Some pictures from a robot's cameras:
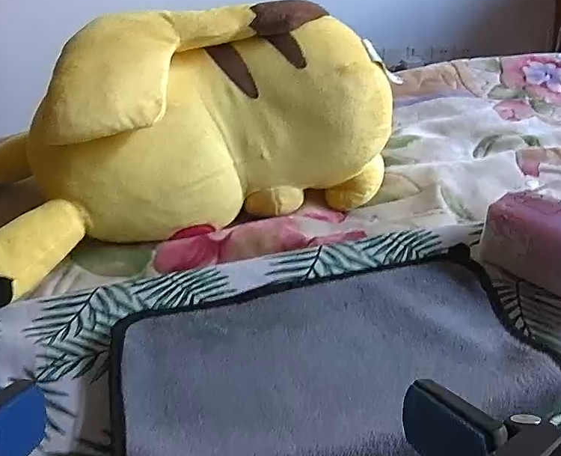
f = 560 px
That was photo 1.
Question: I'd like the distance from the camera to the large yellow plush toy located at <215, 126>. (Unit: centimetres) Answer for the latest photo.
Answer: approx. 52.6 centimetres

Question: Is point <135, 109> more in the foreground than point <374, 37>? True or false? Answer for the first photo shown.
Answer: true

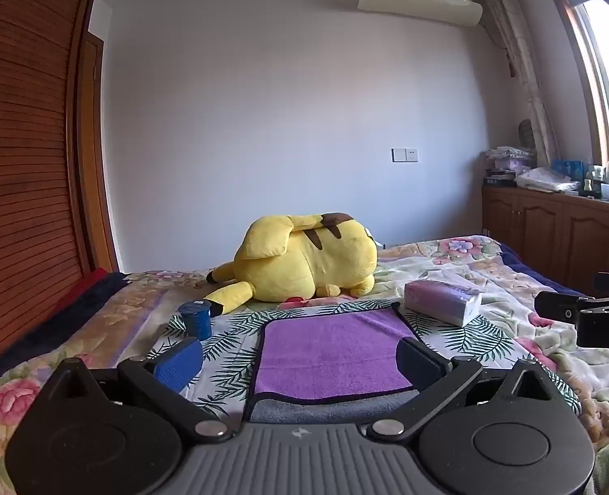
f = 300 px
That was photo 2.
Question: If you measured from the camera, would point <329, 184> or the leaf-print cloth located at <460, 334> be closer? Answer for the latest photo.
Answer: the leaf-print cloth located at <460, 334>

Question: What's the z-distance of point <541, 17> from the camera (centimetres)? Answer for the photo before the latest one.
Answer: approx. 161.8 centimetres

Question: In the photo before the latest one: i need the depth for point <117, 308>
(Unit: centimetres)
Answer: approx. 43.3 centimetres

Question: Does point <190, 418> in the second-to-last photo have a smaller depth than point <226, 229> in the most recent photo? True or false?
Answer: true

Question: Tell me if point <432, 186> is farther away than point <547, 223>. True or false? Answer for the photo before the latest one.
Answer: true

